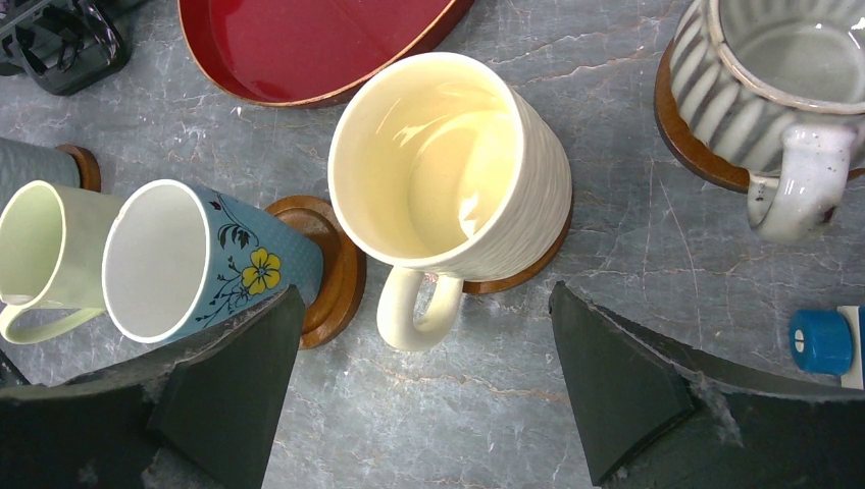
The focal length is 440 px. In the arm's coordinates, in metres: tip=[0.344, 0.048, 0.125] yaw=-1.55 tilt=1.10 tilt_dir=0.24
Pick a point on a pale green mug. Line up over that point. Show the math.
Pale green mug: pixel (37, 223)
Where the gripper would land: (505, 305)
Error right in the image ~ -0.325 m
Error up in the image ~ 0.060 m
Image right, in the arm's axes = (cos(yaw), sin(yaw)) = (cos(-1.55), sin(-1.55)) = (0.021, -1.000)
Image up, in the arm's axes = (-sin(yaw), cos(yaw)) = (1.000, 0.021)
Move = error right * image right + error up * image up = -0.325 * (0.021, -1.000) + 0.060 * (1.000, 0.021) = (0.053, 0.326) m
Goal = tip + move = (0.344, 0.048) + (0.053, 0.326) = (0.397, 0.374) m
Distance to move = sqrt(0.053**2 + 0.326**2) = 0.330 m
Already lined up (within 0.02 m)? 0.330 >= 0.02, so no
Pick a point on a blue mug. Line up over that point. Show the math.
Blue mug: pixel (208, 252)
Where the gripper would land: (505, 305)
Error right in the image ~ -0.110 m
Error up in the image ~ 0.022 m
Image right, in the arm's axes = (cos(yaw), sin(yaw)) = (cos(-1.55), sin(-1.55)) = (0.021, -1.000)
Image up, in the arm's axes = (-sin(yaw), cos(yaw)) = (1.000, 0.021)
Move = error right * image right + error up * image up = -0.110 * (0.021, -1.000) + 0.022 * (1.000, 0.021) = (0.020, 0.110) m
Goal = tip + move = (0.344, 0.048) + (0.020, 0.110) = (0.364, 0.158) m
Distance to move = sqrt(0.020**2 + 0.110**2) = 0.112 m
Already lined up (within 0.02 m)? 0.112 >= 0.02, so no
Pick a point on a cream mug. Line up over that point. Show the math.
Cream mug: pixel (449, 168)
Where the gripper would land: (505, 305)
Error right in the image ~ -0.026 m
Error up in the image ~ 0.080 m
Image right, in the arm's axes = (cos(yaw), sin(yaw)) = (cos(-1.55), sin(-1.55)) = (0.021, -1.000)
Image up, in the arm's axes = (-sin(yaw), cos(yaw)) = (1.000, 0.021)
Move = error right * image right + error up * image up = -0.026 * (0.021, -1.000) + 0.080 * (1.000, 0.021) = (0.079, 0.028) m
Goal = tip + move = (0.344, 0.048) + (0.079, 0.028) = (0.423, 0.076) m
Distance to move = sqrt(0.079**2 + 0.028**2) = 0.084 m
Already lined up (within 0.02 m)? 0.084 >= 0.02, so no
